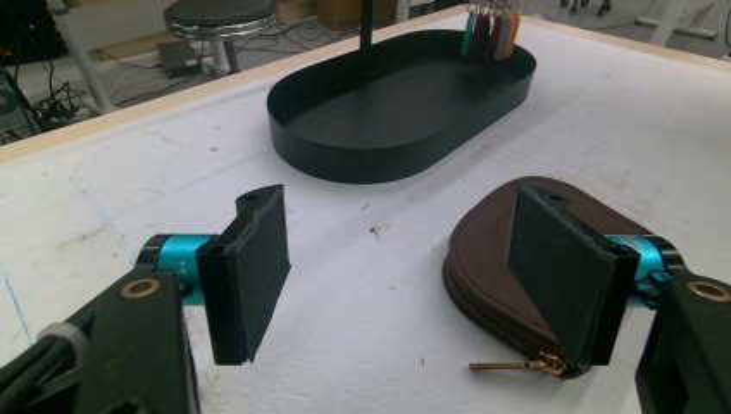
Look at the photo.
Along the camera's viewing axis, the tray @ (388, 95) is 37 centimeters out.
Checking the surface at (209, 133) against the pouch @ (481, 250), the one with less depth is the pouch @ (481, 250).
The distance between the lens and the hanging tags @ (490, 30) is 39 centimeters.
